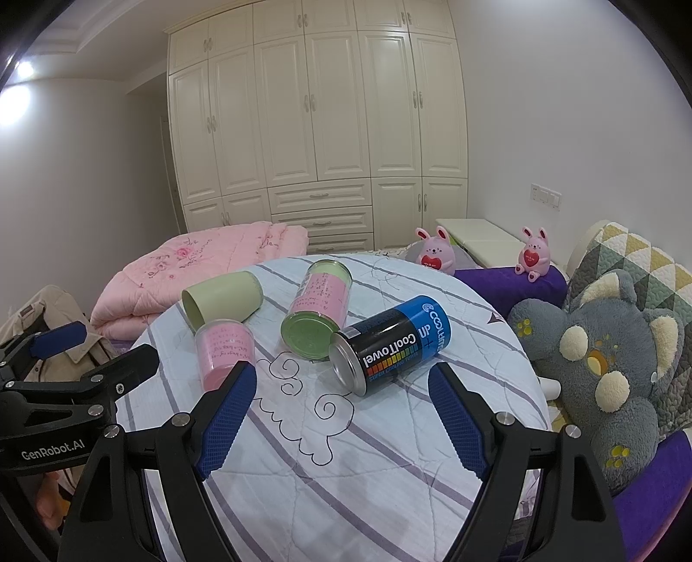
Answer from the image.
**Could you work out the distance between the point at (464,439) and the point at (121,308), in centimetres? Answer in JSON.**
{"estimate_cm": 118.4}

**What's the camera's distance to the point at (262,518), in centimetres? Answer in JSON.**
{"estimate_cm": 13.5}

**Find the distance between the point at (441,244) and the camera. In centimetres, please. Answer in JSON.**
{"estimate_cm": 65.6}

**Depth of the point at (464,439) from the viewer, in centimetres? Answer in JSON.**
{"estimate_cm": 7.4}

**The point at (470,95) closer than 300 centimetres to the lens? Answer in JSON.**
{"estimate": true}

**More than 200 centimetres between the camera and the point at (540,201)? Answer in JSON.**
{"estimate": false}

